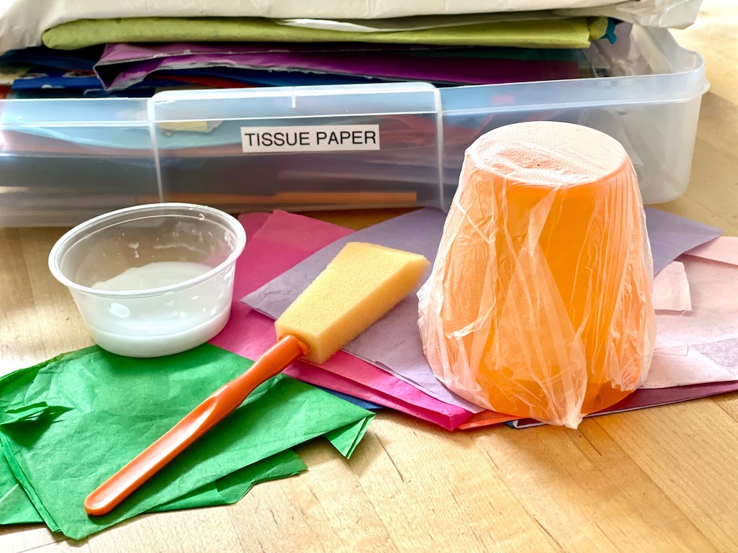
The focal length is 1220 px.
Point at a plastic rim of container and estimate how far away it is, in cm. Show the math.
Pixel: (135, 215)
Edge pixels: (49, 256), (245, 232)
Size in pixels = sqrt((245 - 49)^2 + (256 - 232)^2) = 197 px
Physical size: about 8.0 cm
Depth = focal length * physical size / size in pixels = 1220 * 8.0 / 197 = 49.5 cm
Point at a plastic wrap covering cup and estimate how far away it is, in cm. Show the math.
Pixel: (543, 276)
Edge pixels: (533, 416), (551, 122)
Size in pixels = sqrt((551 - 533)^2 + (416 - 122)^2) = 295 px
Physical size: about 10.3 cm
Depth = focal length * physical size / size in pixels = 1220 * 10.3 / 295 = 42.6 cm
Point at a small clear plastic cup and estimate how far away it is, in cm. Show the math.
Pixel: (152, 276)
Edge pixels: (56, 279), (235, 267)
Size in pixels = sqrt((235 - 56)^2 + (279 - 267)^2) = 179 px
Physical size: about 7.2 cm
Depth = focal length * physical size / size in pixels = 1220 * 7.2 / 179 = 49.1 cm
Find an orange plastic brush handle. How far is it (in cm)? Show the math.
Pixel: (192, 427)
Edge pixels: (86, 511), (299, 340)
Size in pixels = sqrt((299 - 86)^2 + (511 - 340)^2) = 273 px
Physical size: about 9.5 cm
Depth = focal length * physical size / size in pixels = 1220 * 9.5 / 273 = 42.5 cm
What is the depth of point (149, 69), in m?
0.55
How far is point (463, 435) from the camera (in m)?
0.43
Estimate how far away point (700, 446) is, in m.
0.42
